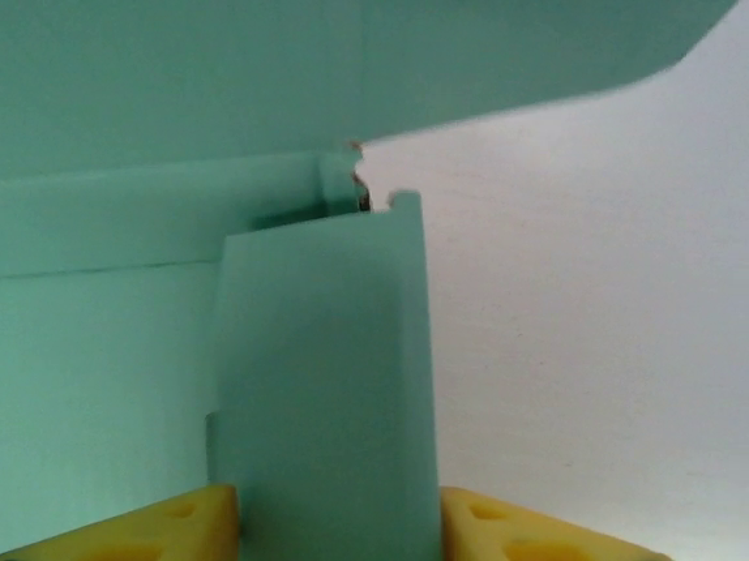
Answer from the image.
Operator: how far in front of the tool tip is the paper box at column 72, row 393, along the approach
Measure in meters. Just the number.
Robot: 0.029
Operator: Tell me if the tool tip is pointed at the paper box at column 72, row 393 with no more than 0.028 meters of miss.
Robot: no
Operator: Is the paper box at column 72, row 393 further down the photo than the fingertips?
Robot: no
